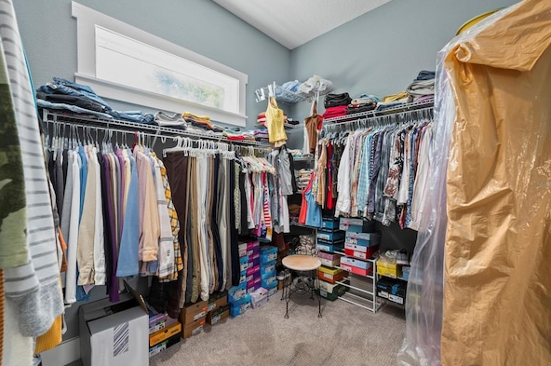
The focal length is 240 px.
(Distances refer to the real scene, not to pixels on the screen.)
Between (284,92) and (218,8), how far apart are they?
1114 mm

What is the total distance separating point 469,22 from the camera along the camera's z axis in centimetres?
139

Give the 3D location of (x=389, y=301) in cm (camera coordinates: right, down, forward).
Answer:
(106, 110, 222)

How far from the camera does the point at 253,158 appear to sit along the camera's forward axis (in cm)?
245

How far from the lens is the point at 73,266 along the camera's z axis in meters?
1.24

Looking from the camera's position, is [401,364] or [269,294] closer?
[401,364]

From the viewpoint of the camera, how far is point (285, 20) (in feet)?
9.34

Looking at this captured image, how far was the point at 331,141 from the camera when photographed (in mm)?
2443

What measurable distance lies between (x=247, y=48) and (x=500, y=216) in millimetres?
2865

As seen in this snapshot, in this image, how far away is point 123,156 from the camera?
149 cm

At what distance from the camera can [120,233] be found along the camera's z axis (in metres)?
1.43

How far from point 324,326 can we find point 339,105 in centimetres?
213

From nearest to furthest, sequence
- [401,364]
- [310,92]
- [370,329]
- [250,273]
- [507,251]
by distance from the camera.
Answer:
1. [507,251]
2. [401,364]
3. [370,329]
4. [250,273]
5. [310,92]

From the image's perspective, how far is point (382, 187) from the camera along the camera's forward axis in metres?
2.01

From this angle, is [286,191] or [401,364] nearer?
[401,364]

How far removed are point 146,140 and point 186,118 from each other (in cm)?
38

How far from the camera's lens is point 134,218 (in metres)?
1.44

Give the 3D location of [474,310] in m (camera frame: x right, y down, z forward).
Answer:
(0.87, 0.56, 1.05)

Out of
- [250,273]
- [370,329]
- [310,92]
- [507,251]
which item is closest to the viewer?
[507,251]

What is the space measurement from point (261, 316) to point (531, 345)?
1759mm

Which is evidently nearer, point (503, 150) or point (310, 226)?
point (503, 150)

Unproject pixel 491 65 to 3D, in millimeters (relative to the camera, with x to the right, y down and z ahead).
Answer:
(927, -503, 1041)

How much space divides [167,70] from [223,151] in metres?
0.99
